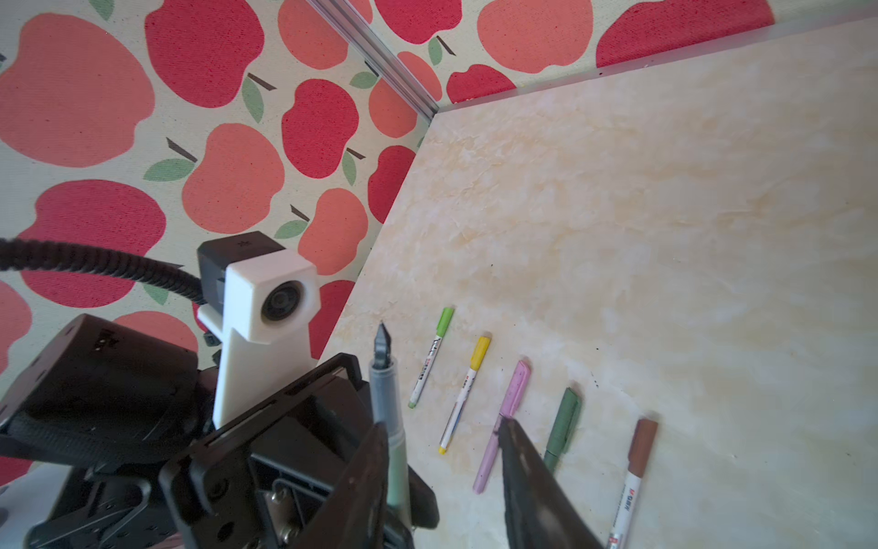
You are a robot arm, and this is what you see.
Lining my fingers up with the pink pen at [522, 372] takes a sideways move of 0.089m right.
The TCP must translate sideways to align with the dark green pen at [568, 410], by 0.121m right.
The yellow-capped pen at [483, 344] is located 0.297m from the end effector's fingertips.
